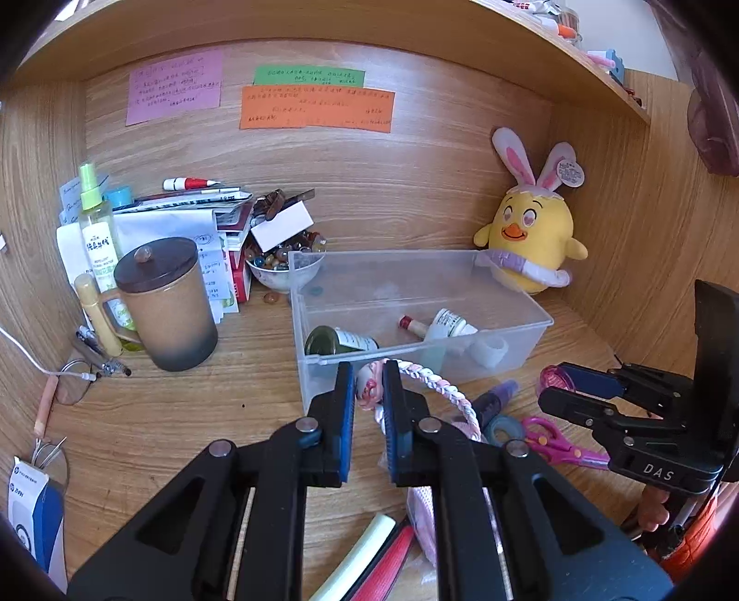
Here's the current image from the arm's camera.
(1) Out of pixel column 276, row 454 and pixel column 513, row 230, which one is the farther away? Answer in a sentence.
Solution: Of the two, pixel column 276, row 454 and pixel column 513, row 230, the farther is pixel column 513, row 230.
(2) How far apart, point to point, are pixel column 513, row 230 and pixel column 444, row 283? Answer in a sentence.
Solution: The distance from pixel column 513, row 230 to pixel column 444, row 283 is 14.5 centimeters.
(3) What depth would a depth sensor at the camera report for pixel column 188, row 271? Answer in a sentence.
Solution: Looking through the camera, pixel column 188, row 271 is about 20.9 centimeters away.
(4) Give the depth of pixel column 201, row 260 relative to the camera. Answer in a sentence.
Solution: From the look of it, pixel column 201, row 260 is 27.6 centimeters from the camera.
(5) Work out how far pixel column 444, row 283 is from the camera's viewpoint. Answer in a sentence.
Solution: Pixel column 444, row 283 is at a depth of 39.4 centimeters.
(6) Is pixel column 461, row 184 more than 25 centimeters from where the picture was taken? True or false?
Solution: true
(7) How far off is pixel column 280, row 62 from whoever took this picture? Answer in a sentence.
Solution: Pixel column 280, row 62 sits 25.7 centimeters from the camera.
